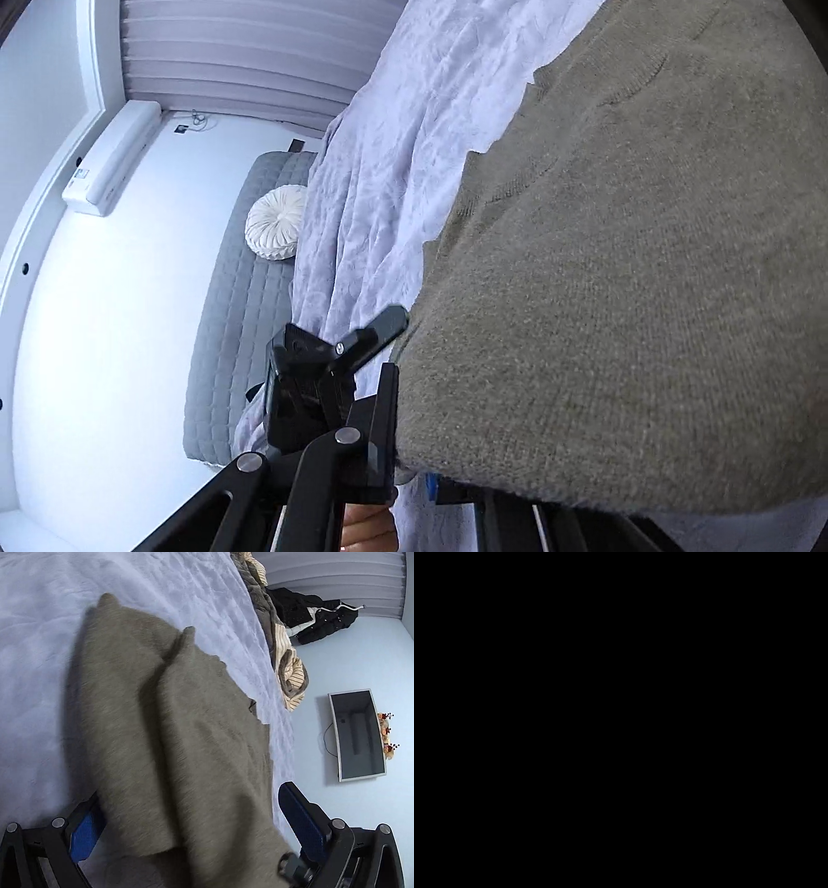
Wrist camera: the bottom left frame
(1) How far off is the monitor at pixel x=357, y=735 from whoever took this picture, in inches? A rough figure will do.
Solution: Roughly 46 inches from the viewpoint.
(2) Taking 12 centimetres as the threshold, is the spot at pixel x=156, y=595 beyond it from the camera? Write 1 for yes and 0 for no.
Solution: 1
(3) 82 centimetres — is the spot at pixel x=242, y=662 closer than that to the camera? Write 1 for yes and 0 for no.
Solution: 1
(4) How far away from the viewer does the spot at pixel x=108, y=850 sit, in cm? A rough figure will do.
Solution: Somewhere near 9 centimetres.
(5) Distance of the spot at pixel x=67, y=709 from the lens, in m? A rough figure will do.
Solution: Its depth is about 0.09 metres.
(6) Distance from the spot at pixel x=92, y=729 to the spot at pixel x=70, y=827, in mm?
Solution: That's roughly 49 millimetres.
